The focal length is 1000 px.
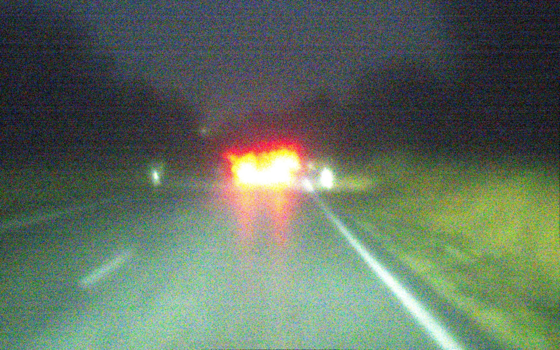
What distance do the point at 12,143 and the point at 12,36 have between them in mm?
5741

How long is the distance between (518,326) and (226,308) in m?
2.96

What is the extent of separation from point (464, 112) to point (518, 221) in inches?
708

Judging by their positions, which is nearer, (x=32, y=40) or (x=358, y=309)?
(x=358, y=309)

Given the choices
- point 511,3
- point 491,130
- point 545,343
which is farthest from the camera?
point 491,130

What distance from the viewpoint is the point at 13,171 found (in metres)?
40.1

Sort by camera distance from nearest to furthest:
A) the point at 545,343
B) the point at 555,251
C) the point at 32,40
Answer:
the point at 545,343, the point at 555,251, the point at 32,40

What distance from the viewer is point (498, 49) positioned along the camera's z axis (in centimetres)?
2992

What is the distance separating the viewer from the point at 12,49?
4644 cm

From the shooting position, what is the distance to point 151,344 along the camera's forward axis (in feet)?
26.8

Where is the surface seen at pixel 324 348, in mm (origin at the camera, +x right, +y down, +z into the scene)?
(368, 1401, 7941)

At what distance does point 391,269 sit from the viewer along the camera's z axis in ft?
44.9

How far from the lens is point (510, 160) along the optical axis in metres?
29.5

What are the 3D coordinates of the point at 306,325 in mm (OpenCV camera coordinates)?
(257, 1401, 9149)

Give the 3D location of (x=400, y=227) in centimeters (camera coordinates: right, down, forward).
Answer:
(277, 126, 2268)

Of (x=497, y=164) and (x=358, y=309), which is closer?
(x=358, y=309)

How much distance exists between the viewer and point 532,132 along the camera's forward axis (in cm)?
2629

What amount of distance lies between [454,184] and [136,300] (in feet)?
72.6

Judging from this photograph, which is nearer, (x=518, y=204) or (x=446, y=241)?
(x=446, y=241)

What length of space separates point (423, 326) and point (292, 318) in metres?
1.22

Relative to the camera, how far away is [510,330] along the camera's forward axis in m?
8.83

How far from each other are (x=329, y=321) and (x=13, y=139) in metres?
36.1

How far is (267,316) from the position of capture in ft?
31.1
